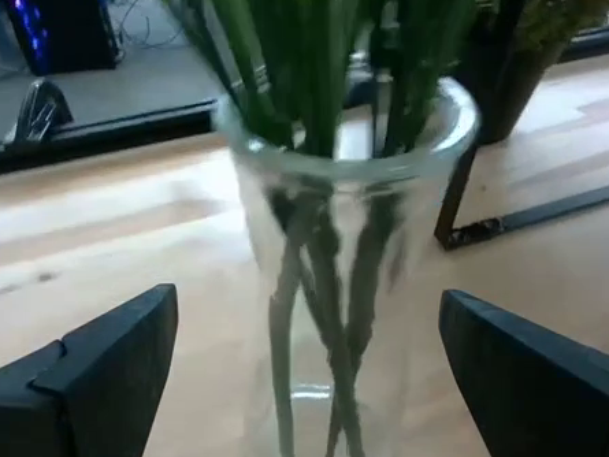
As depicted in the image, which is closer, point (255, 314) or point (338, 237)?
point (338, 237)

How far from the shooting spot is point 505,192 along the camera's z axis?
0.957 ft

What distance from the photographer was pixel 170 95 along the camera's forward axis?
2.229 meters

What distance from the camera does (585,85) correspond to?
0.402 metres

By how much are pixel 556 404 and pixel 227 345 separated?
0.156m

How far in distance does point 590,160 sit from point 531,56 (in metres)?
0.093

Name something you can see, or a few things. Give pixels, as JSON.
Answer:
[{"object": "clear glass vase", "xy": [344, 244]}]

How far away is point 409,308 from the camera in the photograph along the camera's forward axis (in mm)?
223

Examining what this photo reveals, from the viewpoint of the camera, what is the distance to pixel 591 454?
0.065m

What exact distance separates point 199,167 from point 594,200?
0.839ft

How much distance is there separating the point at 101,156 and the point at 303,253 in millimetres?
277

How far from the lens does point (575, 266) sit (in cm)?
24.6

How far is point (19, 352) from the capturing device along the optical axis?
0.199m

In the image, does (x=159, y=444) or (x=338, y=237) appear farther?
(x=159, y=444)

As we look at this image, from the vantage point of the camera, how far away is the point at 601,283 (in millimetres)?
238

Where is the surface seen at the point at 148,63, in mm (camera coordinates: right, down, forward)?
(-903, -953, 2508)

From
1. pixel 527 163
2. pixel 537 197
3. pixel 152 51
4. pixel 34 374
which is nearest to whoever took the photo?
pixel 34 374

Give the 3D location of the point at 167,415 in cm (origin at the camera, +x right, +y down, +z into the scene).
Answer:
(-5.7, 7.8, 18.1)
